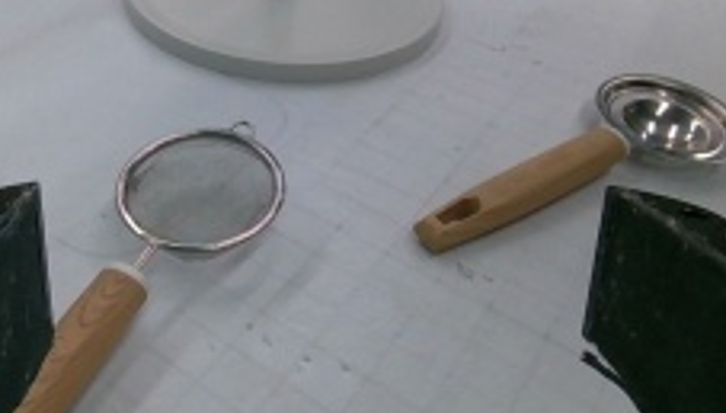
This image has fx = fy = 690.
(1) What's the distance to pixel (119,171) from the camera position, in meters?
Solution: 0.31 meters
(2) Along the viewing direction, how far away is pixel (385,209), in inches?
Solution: 13 inches
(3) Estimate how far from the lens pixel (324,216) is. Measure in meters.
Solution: 0.31 meters
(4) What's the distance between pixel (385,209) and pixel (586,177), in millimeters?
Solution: 96 millimeters
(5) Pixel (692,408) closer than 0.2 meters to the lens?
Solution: Yes
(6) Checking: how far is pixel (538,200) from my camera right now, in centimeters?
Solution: 32 centimeters
